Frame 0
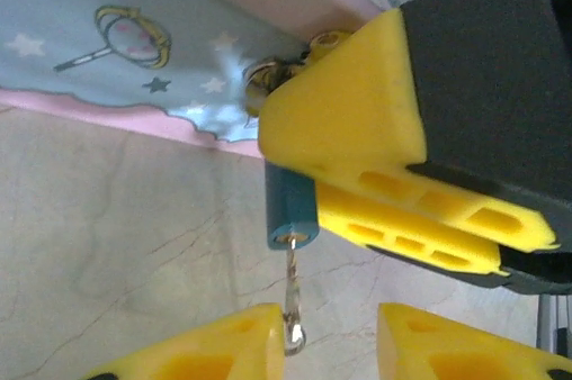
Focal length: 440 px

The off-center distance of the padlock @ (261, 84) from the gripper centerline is 18mm left.
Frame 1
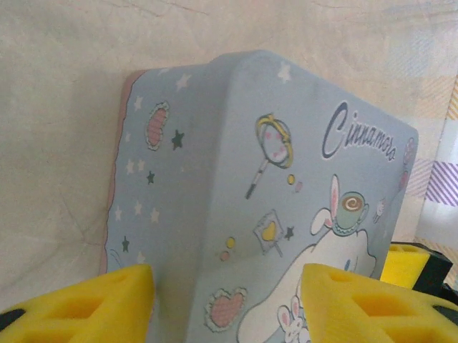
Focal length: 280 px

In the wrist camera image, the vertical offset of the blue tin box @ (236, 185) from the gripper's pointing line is 34mm up.
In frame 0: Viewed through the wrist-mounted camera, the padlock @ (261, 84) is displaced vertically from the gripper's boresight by 38mm up.
